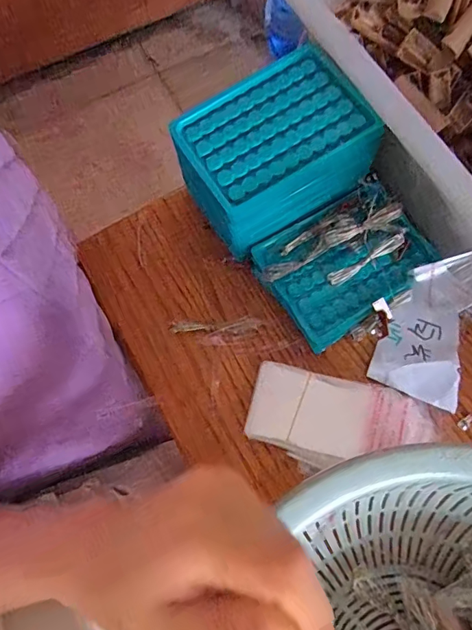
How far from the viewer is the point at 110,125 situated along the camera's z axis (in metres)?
1.094

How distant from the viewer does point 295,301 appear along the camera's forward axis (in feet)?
1.193

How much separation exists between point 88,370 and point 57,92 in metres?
1.022

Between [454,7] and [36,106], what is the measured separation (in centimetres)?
100.5

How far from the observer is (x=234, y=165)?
0.329 m

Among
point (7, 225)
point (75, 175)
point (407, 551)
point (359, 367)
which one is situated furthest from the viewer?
point (75, 175)

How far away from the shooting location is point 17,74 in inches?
44.90

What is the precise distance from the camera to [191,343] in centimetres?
37.6

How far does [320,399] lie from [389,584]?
0.132 metres

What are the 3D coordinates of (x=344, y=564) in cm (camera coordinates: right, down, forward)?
(7.5, 17.3, 31.6)

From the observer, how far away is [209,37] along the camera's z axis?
3.736 feet

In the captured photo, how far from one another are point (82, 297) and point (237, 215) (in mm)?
125

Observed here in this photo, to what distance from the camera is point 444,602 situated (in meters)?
0.293

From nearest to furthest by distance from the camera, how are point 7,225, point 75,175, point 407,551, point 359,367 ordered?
point 7,225 → point 407,551 → point 359,367 → point 75,175

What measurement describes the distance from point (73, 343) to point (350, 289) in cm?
21.6

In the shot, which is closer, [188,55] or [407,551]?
[407,551]

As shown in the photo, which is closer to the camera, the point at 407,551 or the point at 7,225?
the point at 7,225

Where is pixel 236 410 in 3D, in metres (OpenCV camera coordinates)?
(0.000, 0.076, 0.362)

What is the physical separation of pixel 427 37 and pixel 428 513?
33.3cm

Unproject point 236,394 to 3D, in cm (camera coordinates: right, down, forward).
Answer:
(0.0, 6.4, 36.6)

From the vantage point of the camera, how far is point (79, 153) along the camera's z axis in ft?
3.487

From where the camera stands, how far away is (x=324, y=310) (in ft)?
1.197

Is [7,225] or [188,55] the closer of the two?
[7,225]
